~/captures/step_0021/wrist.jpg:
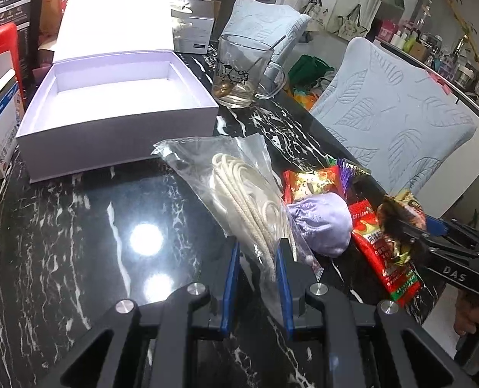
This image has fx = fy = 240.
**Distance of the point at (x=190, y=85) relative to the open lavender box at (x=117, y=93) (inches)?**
Roughly 5.0 in.

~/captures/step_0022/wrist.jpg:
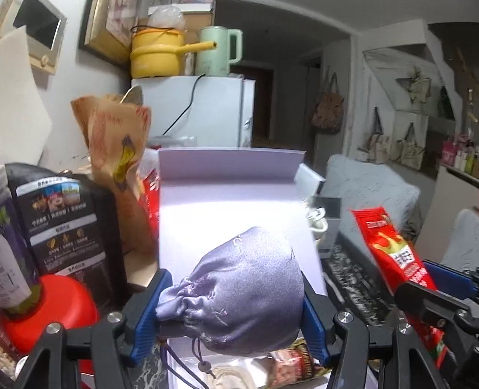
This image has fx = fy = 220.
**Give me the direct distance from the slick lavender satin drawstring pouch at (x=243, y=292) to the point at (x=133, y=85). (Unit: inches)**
Approximately 36.9 in.

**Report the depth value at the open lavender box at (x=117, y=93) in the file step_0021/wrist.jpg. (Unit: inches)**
Depth: 12.5 in.

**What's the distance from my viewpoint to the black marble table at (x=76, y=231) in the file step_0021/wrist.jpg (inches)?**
Somewhere near 6.6 in.

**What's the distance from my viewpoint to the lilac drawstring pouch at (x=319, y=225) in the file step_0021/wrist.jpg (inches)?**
That's 7.8 in.

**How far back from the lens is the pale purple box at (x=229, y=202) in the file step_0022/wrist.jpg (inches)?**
Roughly 12.9 in.

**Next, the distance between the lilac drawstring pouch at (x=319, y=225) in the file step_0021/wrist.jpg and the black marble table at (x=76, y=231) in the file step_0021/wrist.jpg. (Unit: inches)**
~8.4 in

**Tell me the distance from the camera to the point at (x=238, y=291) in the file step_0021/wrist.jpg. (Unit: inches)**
The point at (x=238, y=291) in the file step_0021/wrist.jpg sits about 6.8 in away.

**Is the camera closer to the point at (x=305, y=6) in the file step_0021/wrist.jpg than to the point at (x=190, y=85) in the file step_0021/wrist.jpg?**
No.

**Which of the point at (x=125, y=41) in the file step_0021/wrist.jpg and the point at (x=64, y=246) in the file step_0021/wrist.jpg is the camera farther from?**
Probably the point at (x=125, y=41) in the file step_0021/wrist.jpg.

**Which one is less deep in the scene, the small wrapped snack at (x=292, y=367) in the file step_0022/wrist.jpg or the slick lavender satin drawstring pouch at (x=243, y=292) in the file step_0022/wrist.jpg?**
The nearer one is the slick lavender satin drawstring pouch.

